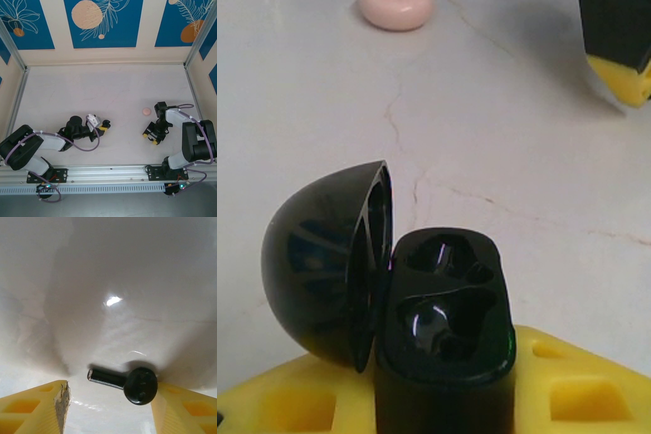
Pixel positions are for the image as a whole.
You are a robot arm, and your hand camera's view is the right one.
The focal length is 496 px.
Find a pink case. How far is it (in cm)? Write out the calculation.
Pixel: (395, 2)
Endpoints: (357, 4), (432, 4)
Apparent span = 432 − 357 = 75 px
True span ≈ 5.0 cm
Distance from the camera = focal length × true span ÷ apparent span = 496 × 5.0 ÷ 75 = 33.1 cm
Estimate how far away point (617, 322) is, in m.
0.194
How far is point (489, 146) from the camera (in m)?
0.259
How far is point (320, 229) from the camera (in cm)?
6.9
